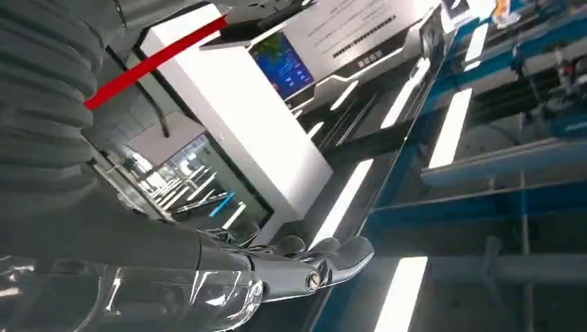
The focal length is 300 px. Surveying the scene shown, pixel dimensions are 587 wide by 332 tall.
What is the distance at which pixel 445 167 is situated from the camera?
93.78 inches

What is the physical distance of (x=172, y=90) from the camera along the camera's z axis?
348.0 centimetres

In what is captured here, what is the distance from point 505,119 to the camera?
2899 millimetres

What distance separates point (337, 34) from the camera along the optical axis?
21.879 ft

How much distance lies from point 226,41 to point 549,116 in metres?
1.828

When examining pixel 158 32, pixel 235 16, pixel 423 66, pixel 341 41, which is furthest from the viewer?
pixel 341 41

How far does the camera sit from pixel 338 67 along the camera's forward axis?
7.075m

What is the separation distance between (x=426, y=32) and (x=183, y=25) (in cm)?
332.6

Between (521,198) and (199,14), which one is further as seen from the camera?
(199,14)

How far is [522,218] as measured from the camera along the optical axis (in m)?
1.847

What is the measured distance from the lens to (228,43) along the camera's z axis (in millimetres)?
1140

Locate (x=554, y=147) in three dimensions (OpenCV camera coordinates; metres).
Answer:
(1.609, -0.129, 1.833)

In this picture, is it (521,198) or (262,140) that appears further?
(262,140)

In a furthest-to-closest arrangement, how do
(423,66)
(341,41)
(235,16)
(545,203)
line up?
(341,41) → (423,66) → (545,203) → (235,16)

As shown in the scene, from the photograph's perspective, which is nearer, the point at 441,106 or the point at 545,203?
the point at 545,203

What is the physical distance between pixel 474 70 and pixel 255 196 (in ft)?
10.198

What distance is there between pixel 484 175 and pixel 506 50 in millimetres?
2076

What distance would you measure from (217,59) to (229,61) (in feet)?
0.482

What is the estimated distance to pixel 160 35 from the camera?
312.1 cm

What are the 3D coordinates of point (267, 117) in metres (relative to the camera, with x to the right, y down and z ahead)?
(-0.325, -0.611, 3.619)

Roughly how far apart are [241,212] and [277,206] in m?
0.581

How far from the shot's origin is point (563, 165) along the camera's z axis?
185.7 cm

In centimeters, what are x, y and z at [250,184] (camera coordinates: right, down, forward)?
(-57.4, 20.6, 388.9)
